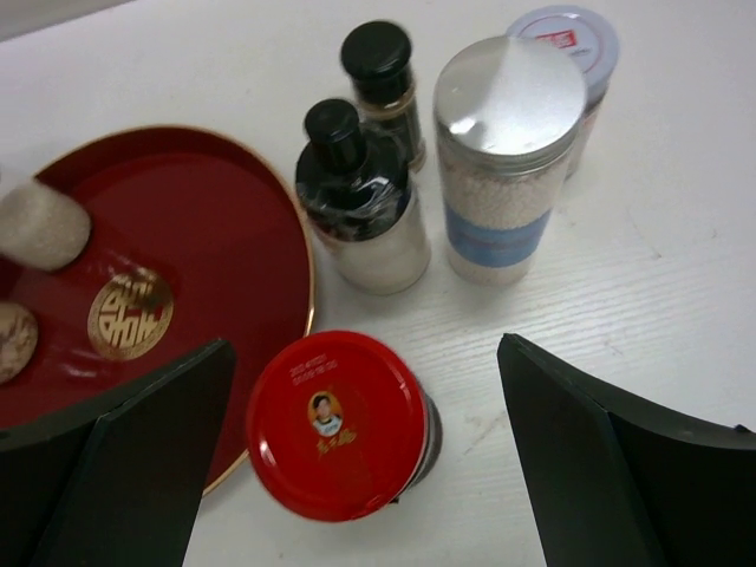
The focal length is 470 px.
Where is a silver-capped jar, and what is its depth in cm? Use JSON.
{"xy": [510, 95], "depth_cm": 17.5}
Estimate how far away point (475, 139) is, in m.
0.174
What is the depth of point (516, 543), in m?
0.256
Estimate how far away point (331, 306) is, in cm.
32.2
